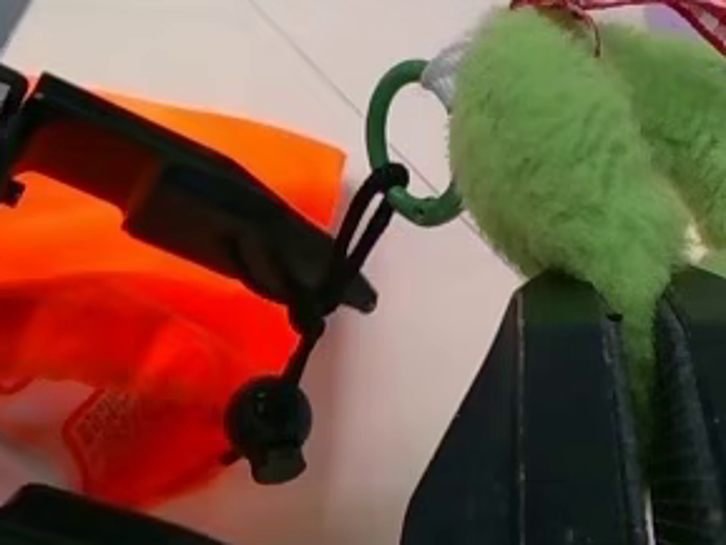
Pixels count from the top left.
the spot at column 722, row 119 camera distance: 11.4 cm
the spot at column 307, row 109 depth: 42.9 cm
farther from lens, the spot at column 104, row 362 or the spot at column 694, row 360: the spot at column 104, row 362
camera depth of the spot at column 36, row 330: 24.3 cm
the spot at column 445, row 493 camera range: 6.7 cm
